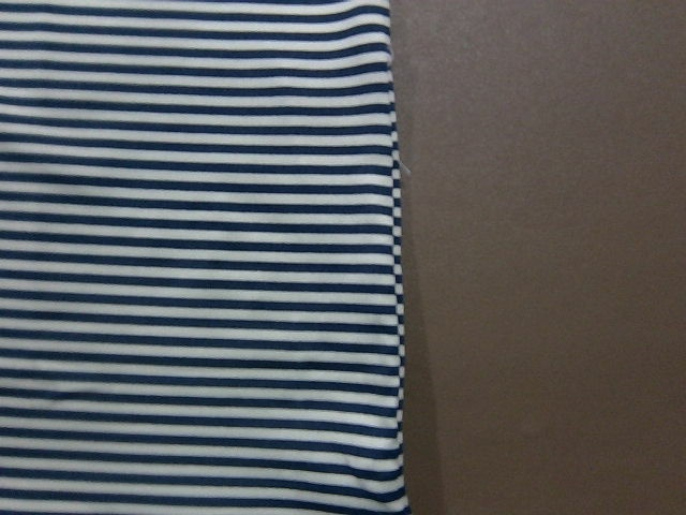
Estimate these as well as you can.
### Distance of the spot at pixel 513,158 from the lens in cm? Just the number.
16.8

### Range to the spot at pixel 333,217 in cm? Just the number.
16.6

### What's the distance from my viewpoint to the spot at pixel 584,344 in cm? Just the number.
16.6

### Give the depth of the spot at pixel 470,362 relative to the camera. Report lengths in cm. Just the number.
16.5

